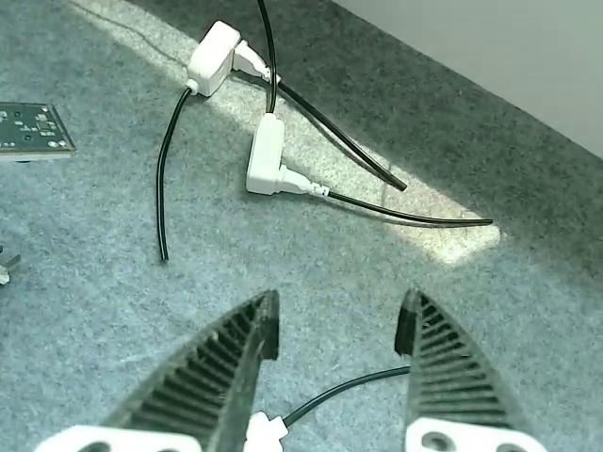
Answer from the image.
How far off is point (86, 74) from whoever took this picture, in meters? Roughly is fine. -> 0.32 m.
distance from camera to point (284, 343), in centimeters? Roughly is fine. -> 28 cm.
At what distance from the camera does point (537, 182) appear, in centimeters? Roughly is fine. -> 34 cm.
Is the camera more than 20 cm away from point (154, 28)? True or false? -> True.
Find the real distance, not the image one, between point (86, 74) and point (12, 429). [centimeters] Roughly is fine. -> 25 cm.
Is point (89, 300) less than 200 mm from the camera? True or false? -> False.
